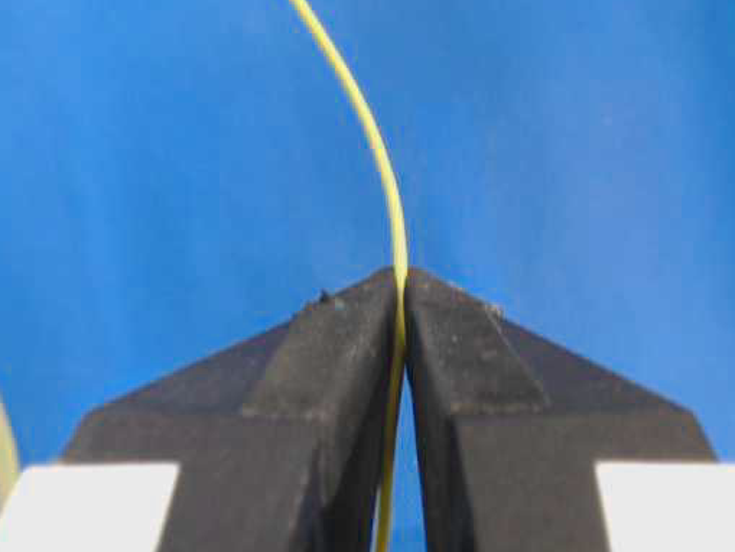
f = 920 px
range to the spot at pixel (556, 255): 25.8 centimeters
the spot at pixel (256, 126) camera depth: 24.5 centimeters
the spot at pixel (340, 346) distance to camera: 10.3 centimeters
